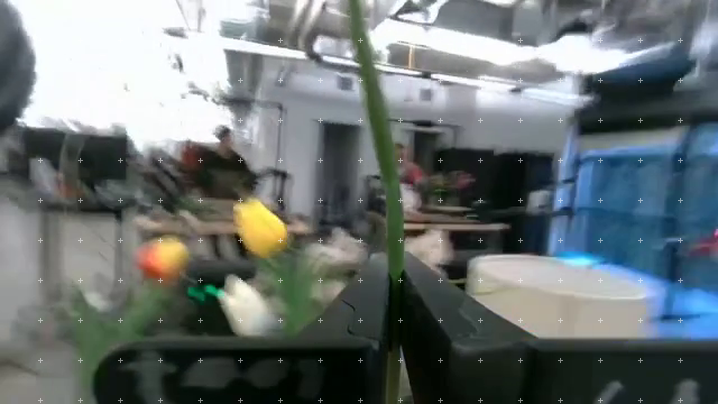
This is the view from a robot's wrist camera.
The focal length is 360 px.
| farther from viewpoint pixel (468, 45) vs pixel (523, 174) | Pixel (523, 174). |
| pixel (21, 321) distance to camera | 2.63 metres. |
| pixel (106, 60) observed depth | 3.22 metres. |
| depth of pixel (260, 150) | 3.85 metres. |
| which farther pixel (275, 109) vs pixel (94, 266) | Pixel (275, 109). |
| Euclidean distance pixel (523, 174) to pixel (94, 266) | 4.36 metres. |
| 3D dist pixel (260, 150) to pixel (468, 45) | 2.34 metres. |
